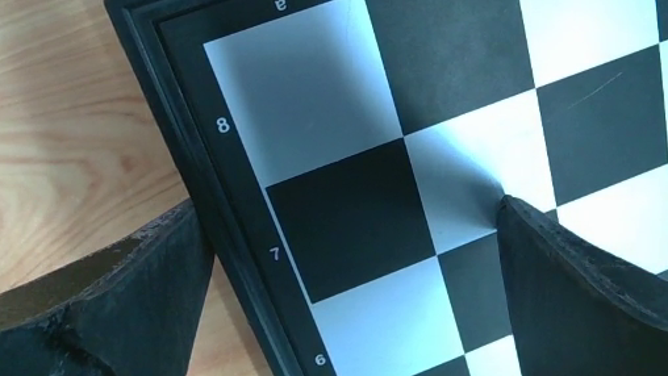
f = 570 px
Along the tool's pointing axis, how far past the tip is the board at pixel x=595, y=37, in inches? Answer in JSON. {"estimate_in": 1.3}
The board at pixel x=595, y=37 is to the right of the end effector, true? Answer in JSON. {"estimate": true}
